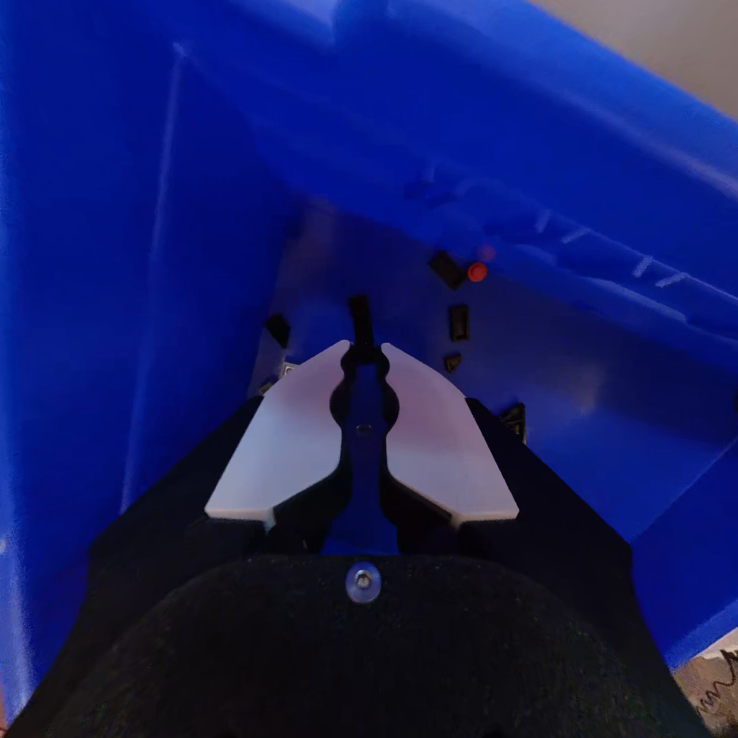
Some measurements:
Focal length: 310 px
Operator: What's the distance between the surface at (x=737, y=379) and the surface at (x=569, y=267)?
Robot: 156 millimeters
Operator: Is the surface at (x=106, y=593) more than 100 millimeters from where the picture was taken?
Robot: no
Operator: What's the 3D distance the surface at (x=261, y=205) to the surface at (x=198, y=643)?
Robot: 101 millimeters
Operator: Is the surface at (x=737, y=379) in front of the surface at (x=436, y=392), as seen from the camera?
Robot: no
Operator: Looking at this photo, what's the depth of the surface at (x=452, y=246)?
Robot: 115 millimeters
Operator: Estimate depth: the surface at (x=261, y=205).
Robot: 93 millimeters
Operator: Estimate the camera's range to the surface at (x=198, y=643).
Robot: 42 millimeters
Operator: What depth would a depth sensor at the camera report for the surface at (x=569, y=267)?
Robot: 84 millimeters
